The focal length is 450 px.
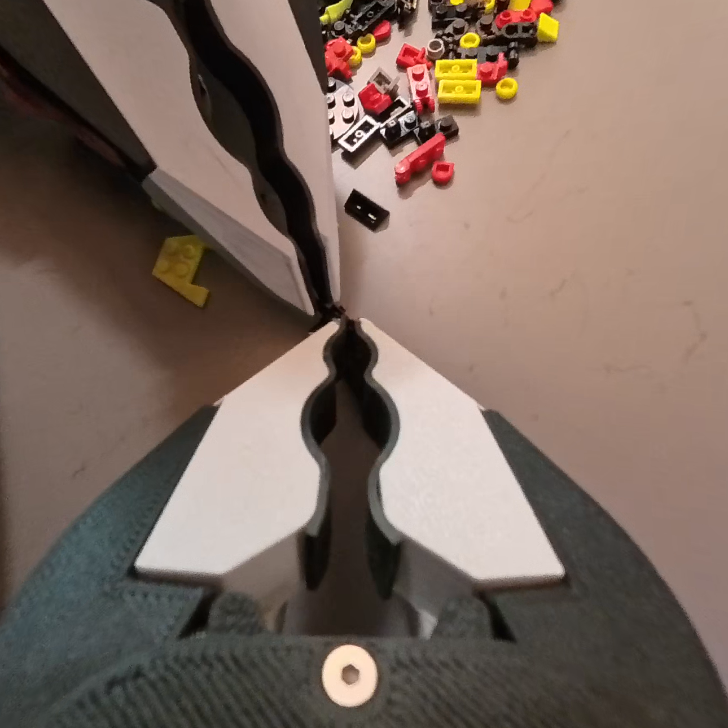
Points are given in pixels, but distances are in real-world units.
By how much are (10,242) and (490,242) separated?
0.199 meters

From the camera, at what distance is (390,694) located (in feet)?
0.160

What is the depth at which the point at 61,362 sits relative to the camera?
17.4cm

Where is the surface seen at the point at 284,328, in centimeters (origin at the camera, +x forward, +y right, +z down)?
(16.8, -3.0, -1.4)

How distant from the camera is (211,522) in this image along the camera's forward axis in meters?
0.071

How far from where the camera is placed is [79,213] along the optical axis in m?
0.190

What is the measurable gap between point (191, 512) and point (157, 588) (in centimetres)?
1.2

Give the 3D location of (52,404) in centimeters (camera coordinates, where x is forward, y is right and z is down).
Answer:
(17.0, -11.9, 1.5)

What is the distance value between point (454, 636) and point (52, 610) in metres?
0.052

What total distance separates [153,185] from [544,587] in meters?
0.126

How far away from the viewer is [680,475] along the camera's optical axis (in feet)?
0.469

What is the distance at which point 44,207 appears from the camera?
19.2cm

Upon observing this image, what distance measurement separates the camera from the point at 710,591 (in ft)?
0.442

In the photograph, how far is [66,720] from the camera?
4.6 cm

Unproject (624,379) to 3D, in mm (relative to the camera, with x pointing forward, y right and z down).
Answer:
(152, 85, 5)

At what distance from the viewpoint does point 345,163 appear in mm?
182
